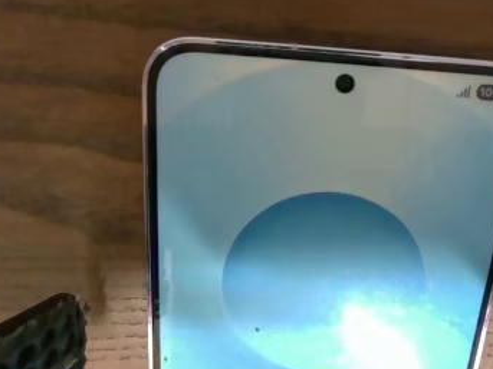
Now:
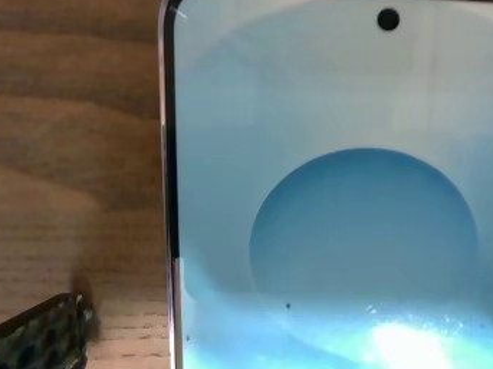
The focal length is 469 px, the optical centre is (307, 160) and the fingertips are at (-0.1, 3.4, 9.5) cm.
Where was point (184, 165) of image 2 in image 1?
[165, 206]
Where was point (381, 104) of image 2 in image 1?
[338, 154]
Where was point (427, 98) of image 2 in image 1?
[379, 150]
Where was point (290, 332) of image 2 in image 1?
[259, 352]
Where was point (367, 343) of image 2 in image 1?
[328, 362]
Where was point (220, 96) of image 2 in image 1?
[197, 147]
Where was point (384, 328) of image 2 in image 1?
[343, 348]
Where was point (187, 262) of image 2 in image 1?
[167, 291]
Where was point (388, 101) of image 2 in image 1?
[345, 152]
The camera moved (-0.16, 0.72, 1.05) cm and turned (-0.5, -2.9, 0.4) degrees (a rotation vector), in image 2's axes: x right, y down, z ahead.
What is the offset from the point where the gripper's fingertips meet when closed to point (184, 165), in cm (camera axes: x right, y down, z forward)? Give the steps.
Match in image 1: (165, 206)
Lens distortion: small
With the camera's turn undone = (165, 206) rotated by (0.5, 2.9, -0.4) degrees = (191, 202)
Parallax in y = 202 - 165 = 37 px
Pixels from centre = 202 - 160 = 42 px
Depth = (focal length * move down - pixels from centre * move ahead) / parallax = (469 * 0.72 - 42 * 1.05) / 37 = (337.68 - 44.1) / 37 = 293.58 / 37 = 7.9 cm
Right of the camera = (x - centre x) * depth / focal length = (184 - 307) * 7.9 / 469 = -2.1 cm
Down from the camera = (y - centre y) * depth / focal length = (165 - 160) * 7.9 / 469 = 0.1 cm
Offset = (right, down, depth) - fingertips = (-2.1, 0.1, 7.9) - (-0.1, 3.4, 9.5) = (-2.0, -3.3, -1.6) cm
Would closing now pinch that exact spot? no
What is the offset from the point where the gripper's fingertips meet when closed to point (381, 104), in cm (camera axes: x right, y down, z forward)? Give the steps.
Match in image 1: (338, 154)
Lens distortion: small
With the camera's turn undone = (338, 154) rotated by (0.5, 2.9, -0.4) degrees = (362, 150)
Parallax in y = 150 - 104 = 46 px
Pixels from centre = 150 - 160 = -10 px
Depth = (focal length * move down - pixels from centre * move ahead) / parallax = (469 * 0.72 - (-10) * 1.05) / 46 = (337.68 - (-10.5)) / 46 = 348.18 / 46 = 7.6 cm
Right of the camera = (x - centre x) * depth / focal length = (381 - 307) * 7.6 / 469 = 1.2 cm
Down from the camera = (y - centre y) * depth / focal length = (104 - 160) * 7.6 / 469 = -0.9 cm
Offset = (right, down, depth) - fingertips = (1.2, -0.9, 7.6) - (-0.1, 3.4, 9.5) = (1.3, -4.3, -1.9) cm
Would closing now pinch that exact spot? no
